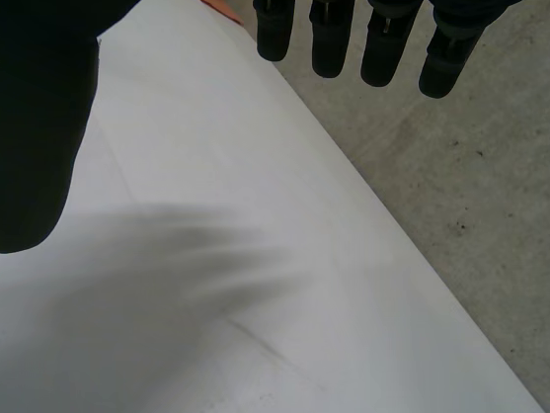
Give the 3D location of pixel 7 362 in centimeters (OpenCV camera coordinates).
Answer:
(-9.3, 5.4, 12.9)

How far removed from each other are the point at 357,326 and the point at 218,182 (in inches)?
6.46

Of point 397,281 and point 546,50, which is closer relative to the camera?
point 397,281

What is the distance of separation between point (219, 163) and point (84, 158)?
132mm

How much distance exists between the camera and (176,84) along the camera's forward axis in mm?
383

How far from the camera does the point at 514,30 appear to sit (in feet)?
1.98

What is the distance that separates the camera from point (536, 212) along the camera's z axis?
583 mm

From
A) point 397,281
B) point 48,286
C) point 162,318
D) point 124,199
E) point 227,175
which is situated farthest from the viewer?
point 397,281

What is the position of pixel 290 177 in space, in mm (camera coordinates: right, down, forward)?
(17, -32, 435)

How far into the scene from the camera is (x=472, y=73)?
2.080 ft

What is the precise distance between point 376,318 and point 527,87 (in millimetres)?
463

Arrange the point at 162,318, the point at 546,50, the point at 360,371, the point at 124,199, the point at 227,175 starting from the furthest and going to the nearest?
the point at 546,50
the point at 227,175
the point at 360,371
the point at 124,199
the point at 162,318

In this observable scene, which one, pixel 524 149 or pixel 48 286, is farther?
pixel 524 149

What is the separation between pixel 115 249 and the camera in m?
0.20

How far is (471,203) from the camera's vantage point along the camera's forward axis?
628mm

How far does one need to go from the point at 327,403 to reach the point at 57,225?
18.1 centimetres

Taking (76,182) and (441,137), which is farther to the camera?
(441,137)

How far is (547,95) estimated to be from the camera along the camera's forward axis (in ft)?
1.91

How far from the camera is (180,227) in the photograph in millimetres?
244

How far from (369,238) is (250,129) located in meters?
0.20

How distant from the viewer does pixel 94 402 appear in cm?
14.0

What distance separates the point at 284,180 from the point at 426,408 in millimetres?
244

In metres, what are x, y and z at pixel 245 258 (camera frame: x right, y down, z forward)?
(-0.021, 0.036, 0.271)
